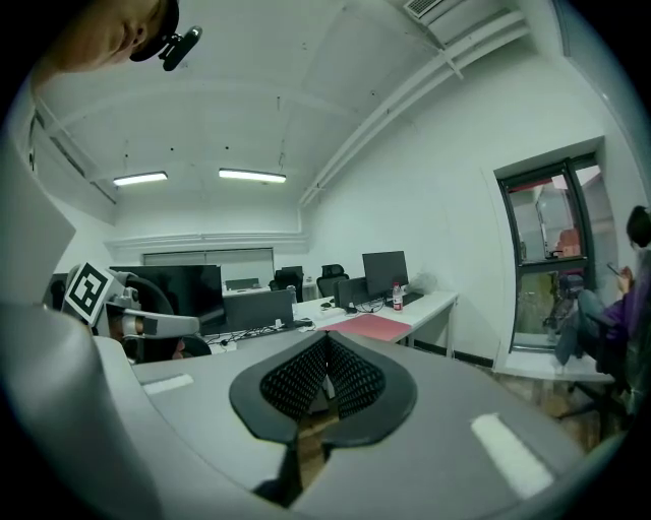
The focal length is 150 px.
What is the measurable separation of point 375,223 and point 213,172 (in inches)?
138.06

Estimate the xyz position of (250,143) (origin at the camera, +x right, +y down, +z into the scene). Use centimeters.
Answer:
(-139.6, -207.0, 226.3)

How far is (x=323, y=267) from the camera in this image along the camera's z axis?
208.1cm

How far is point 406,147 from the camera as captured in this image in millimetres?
1597

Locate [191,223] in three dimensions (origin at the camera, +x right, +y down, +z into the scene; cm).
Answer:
(-326.6, -78.6, 295.3)

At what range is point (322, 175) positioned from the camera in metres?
2.66

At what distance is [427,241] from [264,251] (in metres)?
3.81

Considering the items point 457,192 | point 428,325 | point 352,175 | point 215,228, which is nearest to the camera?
point 457,192

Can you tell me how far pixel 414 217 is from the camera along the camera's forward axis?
1644mm

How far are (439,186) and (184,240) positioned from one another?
4.79 metres

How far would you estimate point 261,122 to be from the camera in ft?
6.17

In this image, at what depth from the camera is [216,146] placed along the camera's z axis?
2078 millimetres

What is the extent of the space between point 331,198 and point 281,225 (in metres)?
1.59

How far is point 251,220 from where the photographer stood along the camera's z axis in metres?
3.67

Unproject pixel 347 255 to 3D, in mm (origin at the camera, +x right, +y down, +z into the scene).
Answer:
(385, -19, 2876)

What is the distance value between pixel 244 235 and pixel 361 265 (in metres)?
2.68

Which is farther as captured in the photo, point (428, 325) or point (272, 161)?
point (272, 161)

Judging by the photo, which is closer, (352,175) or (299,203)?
(352,175)

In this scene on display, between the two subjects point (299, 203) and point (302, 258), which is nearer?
point (299, 203)

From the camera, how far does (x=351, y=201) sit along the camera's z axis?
106.35 inches

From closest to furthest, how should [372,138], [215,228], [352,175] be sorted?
[372,138], [352,175], [215,228]

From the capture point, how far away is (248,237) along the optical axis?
3454 millimetres

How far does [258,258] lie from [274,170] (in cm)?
229.4
